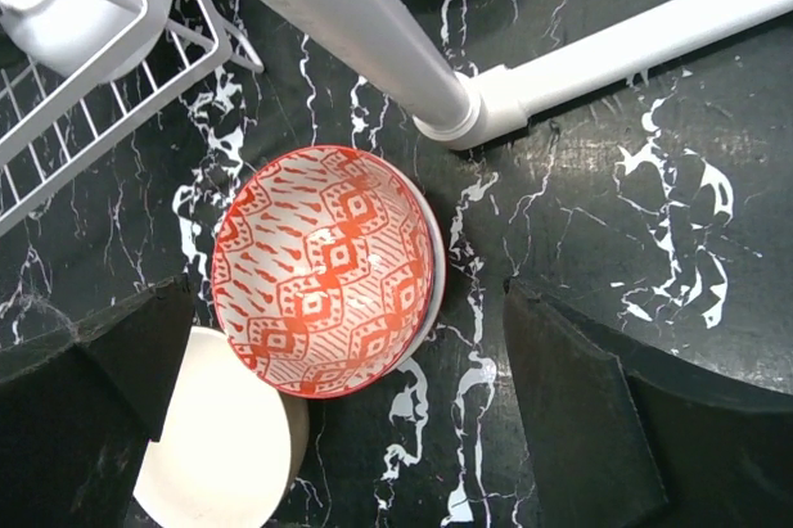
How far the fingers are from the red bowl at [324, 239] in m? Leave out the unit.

0.162

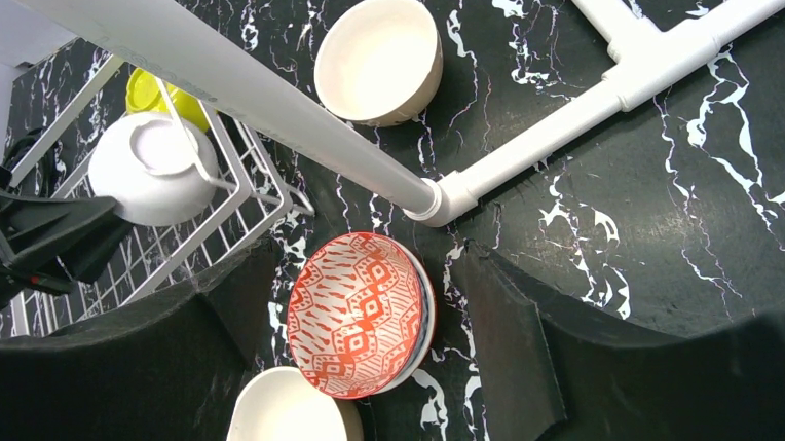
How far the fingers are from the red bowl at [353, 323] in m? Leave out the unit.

0.236

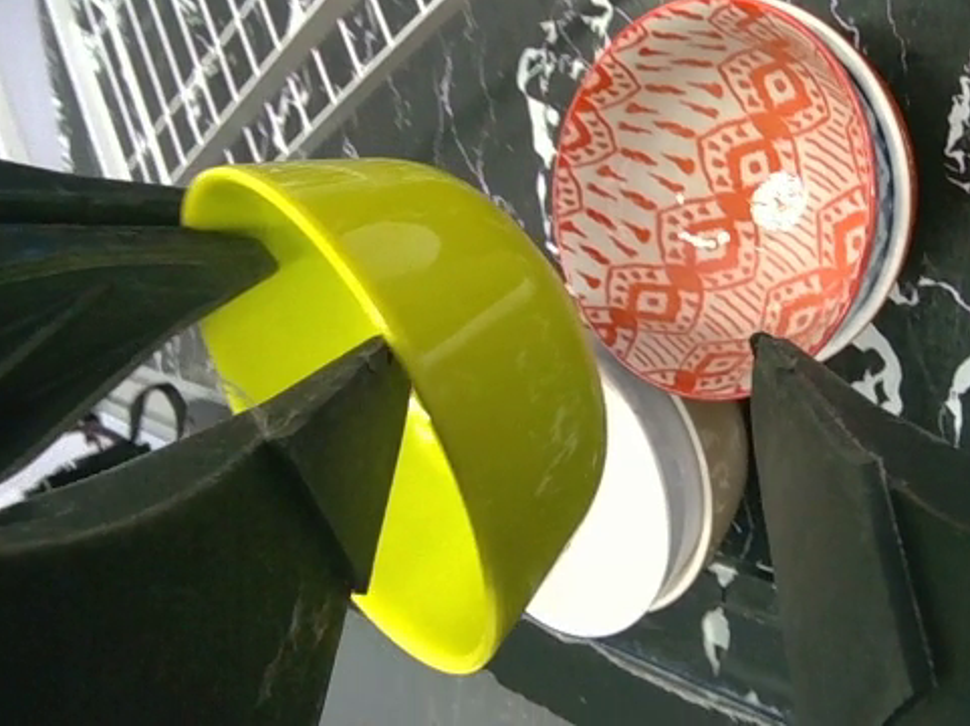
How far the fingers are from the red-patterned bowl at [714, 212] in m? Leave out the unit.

0.165

